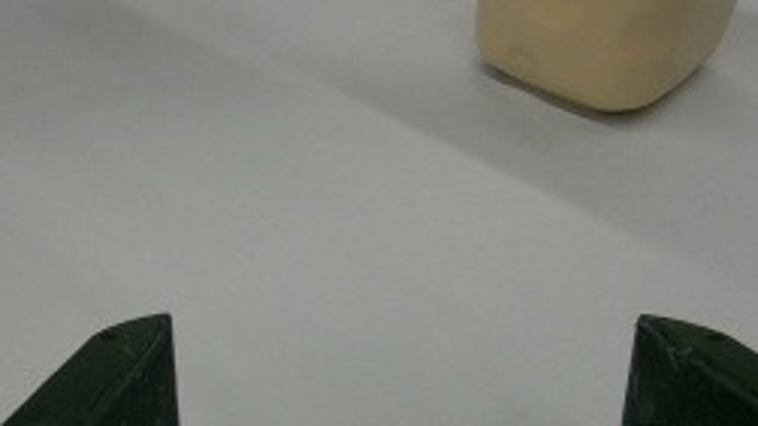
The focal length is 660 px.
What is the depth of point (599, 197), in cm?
22.3
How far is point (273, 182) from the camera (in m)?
0.237
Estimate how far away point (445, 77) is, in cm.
28.2
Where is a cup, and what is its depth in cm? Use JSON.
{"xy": [605, 22], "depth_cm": 22.3}
